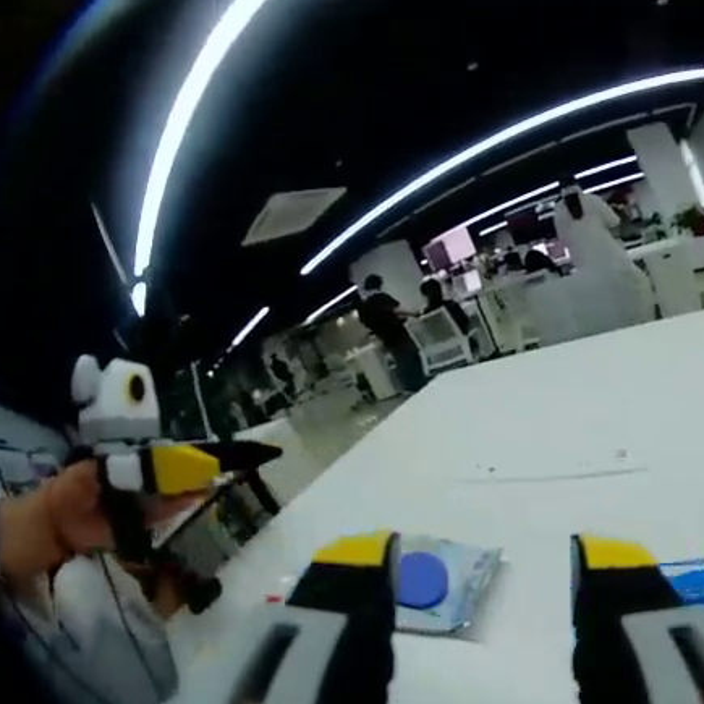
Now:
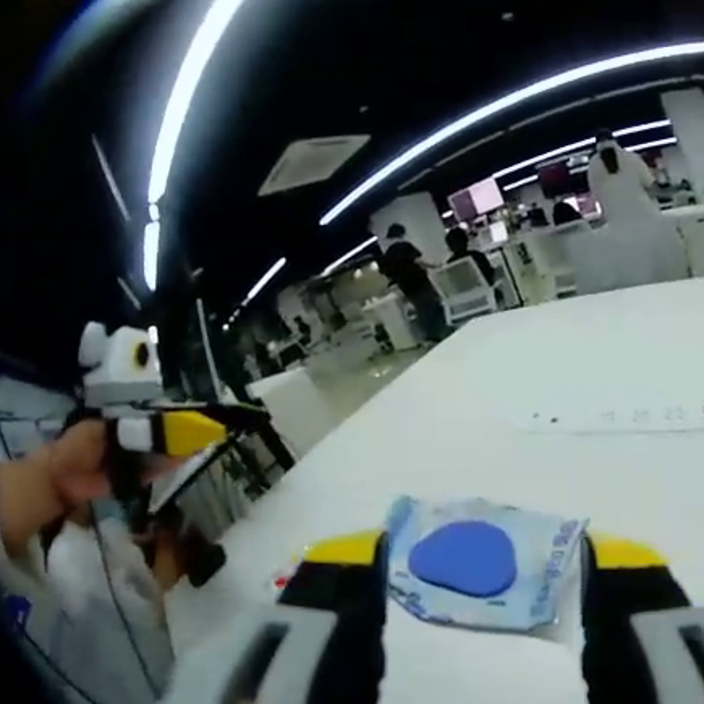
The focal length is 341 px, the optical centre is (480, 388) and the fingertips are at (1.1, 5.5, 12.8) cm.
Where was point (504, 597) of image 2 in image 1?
[436, 609]
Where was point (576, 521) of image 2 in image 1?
[492, 551]
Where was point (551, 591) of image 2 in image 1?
[466, 603]
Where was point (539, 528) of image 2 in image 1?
[465, 556]
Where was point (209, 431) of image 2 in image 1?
[202, 466]
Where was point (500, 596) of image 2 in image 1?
[434, 607]
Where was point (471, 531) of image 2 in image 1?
[416, 560]
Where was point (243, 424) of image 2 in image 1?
[236, 466]
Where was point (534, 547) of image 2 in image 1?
[461, 571]
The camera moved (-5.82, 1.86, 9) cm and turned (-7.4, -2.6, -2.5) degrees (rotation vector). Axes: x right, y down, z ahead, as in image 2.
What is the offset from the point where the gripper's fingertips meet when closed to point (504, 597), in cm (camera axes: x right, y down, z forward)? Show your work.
Match in image 1: (436, 609)
Lens distortion: too large to triangulate
Depth ≈ 22.9 cm
Right of the camera ≈ 1.8 cm
Down from the camera ≈ 16.4 cm
From the fingertips = (right, down, depth) - fingertips = (1.8, 16.4, 22.9) - (1.1, 5.5, 12.8) = (0.7, 10.9, 10.1) cm
Would closing now pinch that exact spot? no
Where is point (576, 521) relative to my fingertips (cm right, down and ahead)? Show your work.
Match in image 1: (492, 551)
Lens distortion: too large to triangulate
Depth ≈ 26.0 cm
Right of the camera ≈ 8.0 cm
Down from the camera ≈ 11.1 cm
From the fingertips = (right, down, depth) - fingertips = (8.0, 11.1, 26.0) - (1.1, 5.5, 12.8) = (6.9, 5.6, 13.2) cm
Would closing now pinch that exact spot? no
